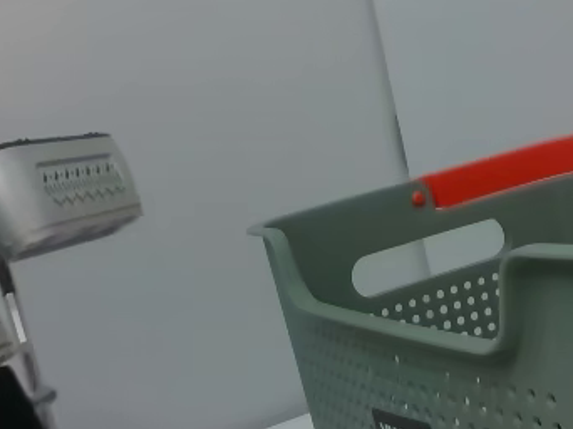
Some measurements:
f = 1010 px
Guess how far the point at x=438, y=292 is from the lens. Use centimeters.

64.9 cm

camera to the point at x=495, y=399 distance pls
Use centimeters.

36.7 cm

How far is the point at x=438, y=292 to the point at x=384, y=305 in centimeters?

4.0 cm

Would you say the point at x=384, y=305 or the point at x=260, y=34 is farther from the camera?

the point at x=260, y=34

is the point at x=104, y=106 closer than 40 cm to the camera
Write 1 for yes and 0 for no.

0

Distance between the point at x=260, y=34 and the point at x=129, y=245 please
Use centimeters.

21.0 cm

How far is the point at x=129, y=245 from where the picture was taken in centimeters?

83.7 cm

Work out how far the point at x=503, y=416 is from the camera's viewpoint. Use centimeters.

36.6 cm

